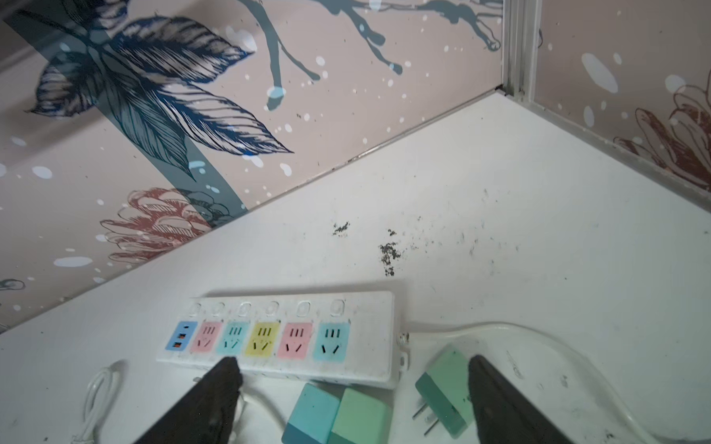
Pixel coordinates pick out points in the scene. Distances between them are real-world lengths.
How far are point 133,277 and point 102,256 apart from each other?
107 millimetres

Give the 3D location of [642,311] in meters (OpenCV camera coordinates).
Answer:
(0.230, 0.067, 0.218)

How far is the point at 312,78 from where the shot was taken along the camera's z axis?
438 millimetres

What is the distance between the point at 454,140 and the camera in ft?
1.41

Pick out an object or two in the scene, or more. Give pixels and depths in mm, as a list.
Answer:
- worktop [509, 229]: 303 mm
- power strip [282, 340]: 284 mm
- green plug [442, 393]: 209 mm

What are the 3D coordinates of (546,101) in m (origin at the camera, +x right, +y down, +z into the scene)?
(0.334, -0.197, 0.465)

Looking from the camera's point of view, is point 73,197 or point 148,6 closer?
point 148,6

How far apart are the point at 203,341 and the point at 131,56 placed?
0.39 meters

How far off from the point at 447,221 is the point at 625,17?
0.931ft

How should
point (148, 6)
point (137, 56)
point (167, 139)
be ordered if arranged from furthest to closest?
point (167, 139)
point (137, 56)
point (148, 6)

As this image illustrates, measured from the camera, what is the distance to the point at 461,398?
7.99 inches

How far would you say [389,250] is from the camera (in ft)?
1.13

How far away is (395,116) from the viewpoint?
506 mm

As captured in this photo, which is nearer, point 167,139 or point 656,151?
point 656,151

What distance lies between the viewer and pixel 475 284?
0.28 meters

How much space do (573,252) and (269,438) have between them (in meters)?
0.34

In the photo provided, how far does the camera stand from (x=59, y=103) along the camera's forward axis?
38.7cm

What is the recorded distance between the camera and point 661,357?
0.652 ft
